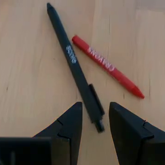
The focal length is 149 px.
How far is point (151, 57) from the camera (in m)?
0.149
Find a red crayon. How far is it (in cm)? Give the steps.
Location: (106, 66)
Edge pixels: (73, 37), (143, 98)
Apparent size = √((143 − 73)² + (98 − 37)²) = 93 px
Real size ≈ 8.9 cm
Depth = focal length × real size / apparent size = 149 × 8.9 / 93 = 14.3 cm
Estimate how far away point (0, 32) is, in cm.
15.6
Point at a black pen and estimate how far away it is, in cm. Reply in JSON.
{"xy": [72, 59], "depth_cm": 13.9}
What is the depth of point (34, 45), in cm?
15.1
